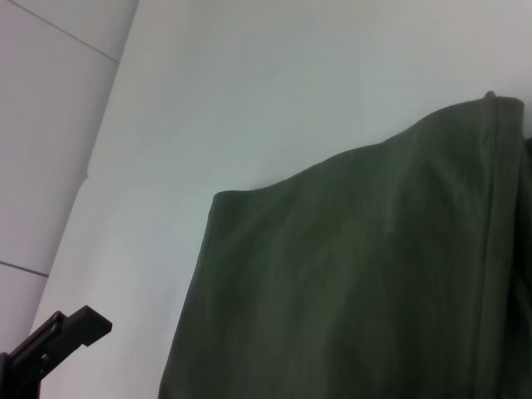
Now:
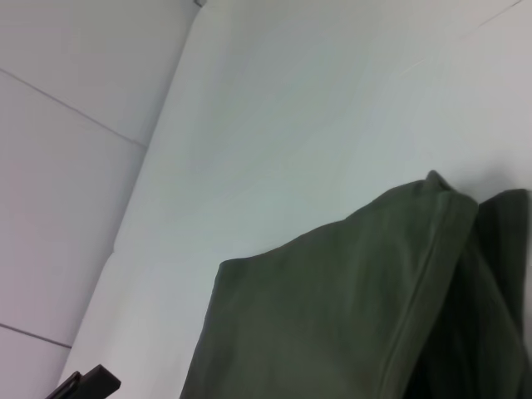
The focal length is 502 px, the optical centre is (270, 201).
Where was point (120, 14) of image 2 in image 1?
out of view
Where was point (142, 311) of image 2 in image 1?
[125, 243]
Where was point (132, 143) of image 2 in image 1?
[103, 56]
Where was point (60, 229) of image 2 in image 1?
[28, 151]
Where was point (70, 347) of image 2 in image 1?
[47, 275]
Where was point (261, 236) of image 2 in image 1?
[260, 169]
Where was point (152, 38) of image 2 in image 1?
out of view
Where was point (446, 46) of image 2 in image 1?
out of view
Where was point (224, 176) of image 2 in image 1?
[212, 98]
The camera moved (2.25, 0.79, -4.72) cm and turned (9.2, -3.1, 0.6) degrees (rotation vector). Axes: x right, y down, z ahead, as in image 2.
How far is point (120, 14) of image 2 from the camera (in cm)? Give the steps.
In image 1: out of view, so can't triangulate
Estimated depth ~ 101.1 cm
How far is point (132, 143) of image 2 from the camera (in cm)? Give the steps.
In image 1: (103, 56)
Lens distortion: small
Without the rotation = (103, 56) rotated by (-9.2, 3.1, -0.6) degrees = (136, 143)
Shift in x = 136 - 132 = 4 px, too small to triangulate
Estimated depth ~ 96.6 cm
